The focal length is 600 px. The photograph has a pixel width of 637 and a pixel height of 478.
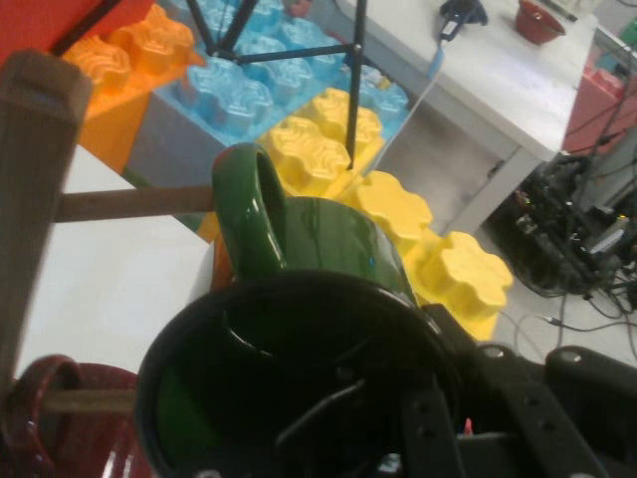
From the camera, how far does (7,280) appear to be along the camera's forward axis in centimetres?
20.8

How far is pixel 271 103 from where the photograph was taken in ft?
3.299

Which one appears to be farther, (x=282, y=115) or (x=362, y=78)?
(x=362, y=78)

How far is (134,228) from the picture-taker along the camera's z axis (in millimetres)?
568

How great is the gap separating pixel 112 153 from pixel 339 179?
374 mm

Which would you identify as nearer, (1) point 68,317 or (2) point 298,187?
(1) point 68,317

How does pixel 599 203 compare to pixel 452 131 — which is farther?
pixel 452 131

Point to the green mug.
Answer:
(318,250)

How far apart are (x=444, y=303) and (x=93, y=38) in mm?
657

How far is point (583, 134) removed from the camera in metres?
3.103

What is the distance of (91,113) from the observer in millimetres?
879

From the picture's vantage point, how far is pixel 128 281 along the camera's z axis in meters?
0.525

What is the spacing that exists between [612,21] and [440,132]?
131.5cm

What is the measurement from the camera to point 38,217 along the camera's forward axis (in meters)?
0.187

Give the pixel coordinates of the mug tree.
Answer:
[36,150]

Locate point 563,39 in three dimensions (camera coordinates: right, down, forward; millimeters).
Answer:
(799, -652, 1990)

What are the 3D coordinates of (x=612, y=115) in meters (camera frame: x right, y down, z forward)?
(1.407, -0.593, 2.920)

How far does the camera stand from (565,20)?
85.94 inches

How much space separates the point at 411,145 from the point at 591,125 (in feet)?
3.695
